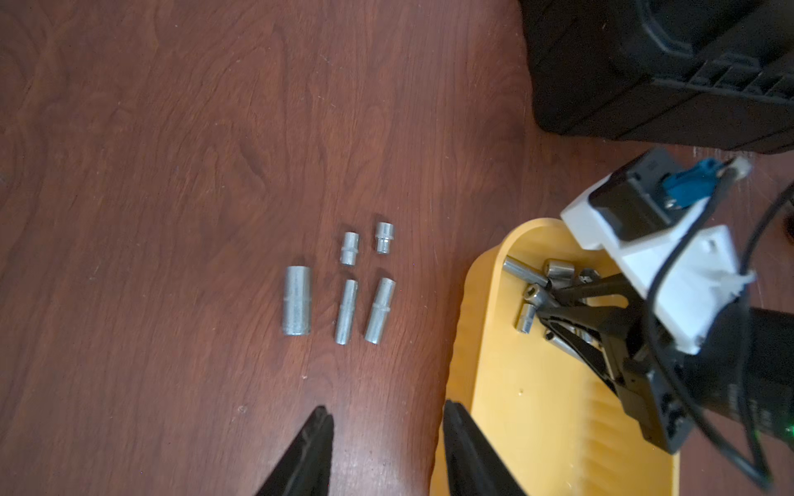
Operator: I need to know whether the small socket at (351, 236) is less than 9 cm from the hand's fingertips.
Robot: no
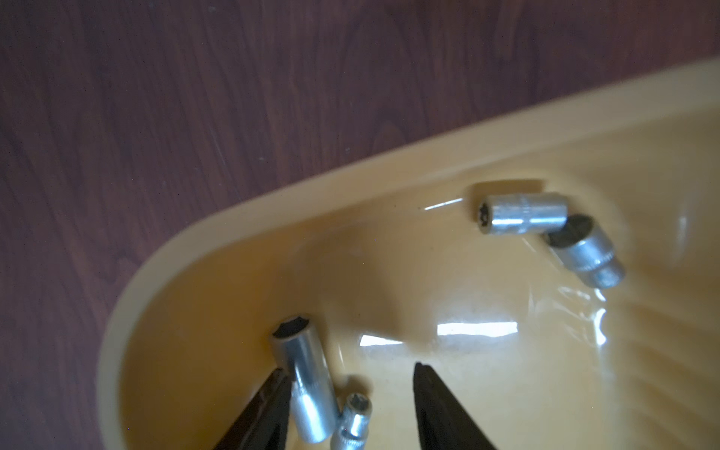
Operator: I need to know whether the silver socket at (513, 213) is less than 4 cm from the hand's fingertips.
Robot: no
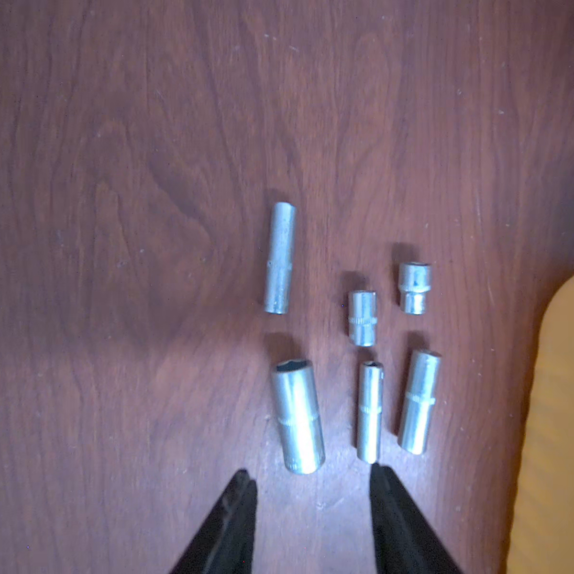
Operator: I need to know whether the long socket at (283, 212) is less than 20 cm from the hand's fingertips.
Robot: yes
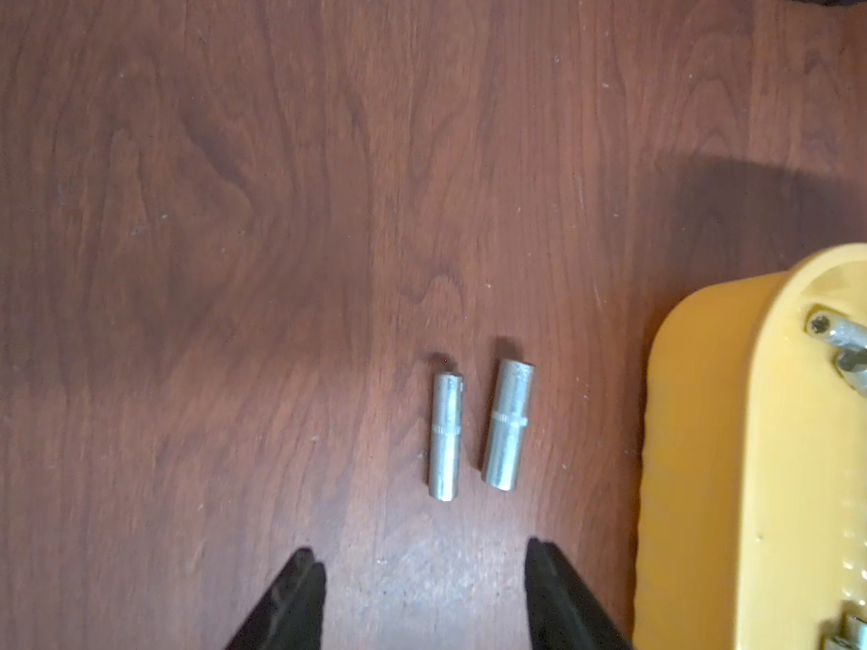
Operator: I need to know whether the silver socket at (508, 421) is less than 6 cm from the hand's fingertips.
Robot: no
